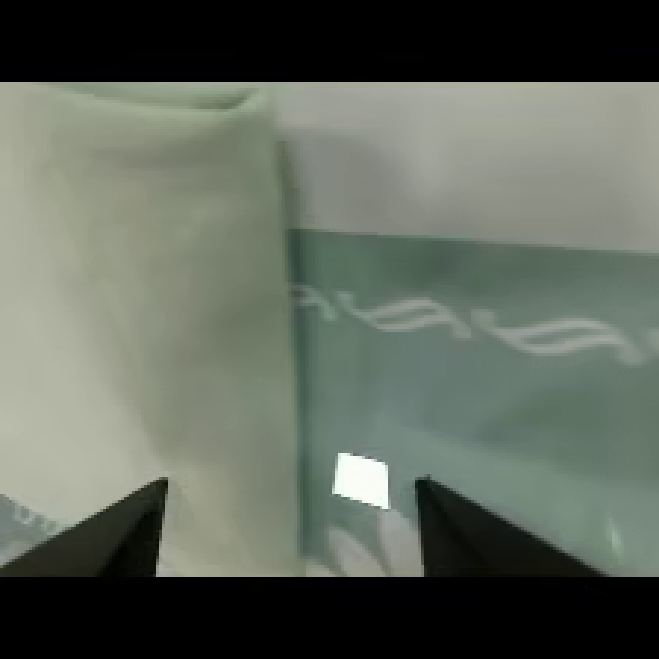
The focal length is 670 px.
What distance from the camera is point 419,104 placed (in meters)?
0.146

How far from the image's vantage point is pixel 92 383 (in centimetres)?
25.9

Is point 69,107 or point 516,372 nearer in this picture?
point 516,372

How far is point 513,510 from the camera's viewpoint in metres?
0.169

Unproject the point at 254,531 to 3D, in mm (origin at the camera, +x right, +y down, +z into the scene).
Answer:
(-11, 57, 234)

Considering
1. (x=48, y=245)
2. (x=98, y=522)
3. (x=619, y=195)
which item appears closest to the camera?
(x=619, y=195)

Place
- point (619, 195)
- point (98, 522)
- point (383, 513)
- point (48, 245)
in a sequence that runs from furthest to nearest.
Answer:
point (48, 245) → point (383, 513) → point (98, 522) → point (619, 195)

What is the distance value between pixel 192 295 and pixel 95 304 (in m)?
0.051

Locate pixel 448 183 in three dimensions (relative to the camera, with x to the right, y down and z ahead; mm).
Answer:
(36, -40, 149)

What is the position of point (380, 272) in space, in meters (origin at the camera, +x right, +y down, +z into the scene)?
(0.024, -0.024, 0.169)

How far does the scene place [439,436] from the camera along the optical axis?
177mm

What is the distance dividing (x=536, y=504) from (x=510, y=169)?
0.258 ft

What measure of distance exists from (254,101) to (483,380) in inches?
3.52

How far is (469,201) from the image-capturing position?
0.484 feet

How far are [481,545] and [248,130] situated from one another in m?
0.115

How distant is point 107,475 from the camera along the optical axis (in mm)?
277

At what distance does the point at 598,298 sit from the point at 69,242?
171 millimetres

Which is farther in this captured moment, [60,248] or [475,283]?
[60,248]

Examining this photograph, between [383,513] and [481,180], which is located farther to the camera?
[383,513]

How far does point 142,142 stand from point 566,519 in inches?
5.91

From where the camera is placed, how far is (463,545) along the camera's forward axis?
15.9cm

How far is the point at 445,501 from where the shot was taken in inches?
6.91

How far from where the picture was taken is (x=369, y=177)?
0.525 feet
